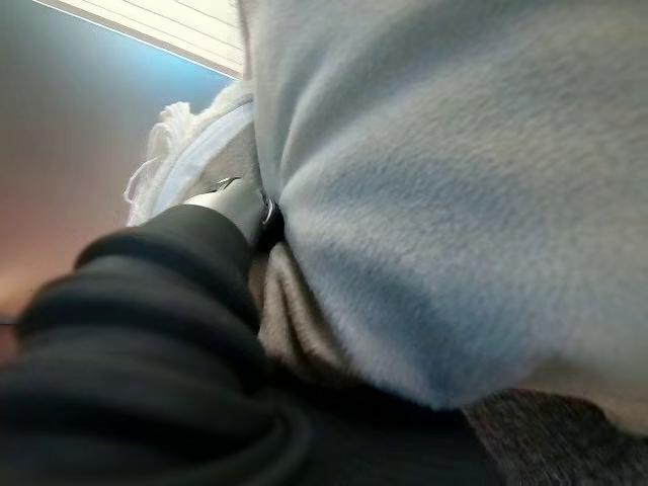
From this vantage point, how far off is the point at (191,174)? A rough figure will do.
11 cm.

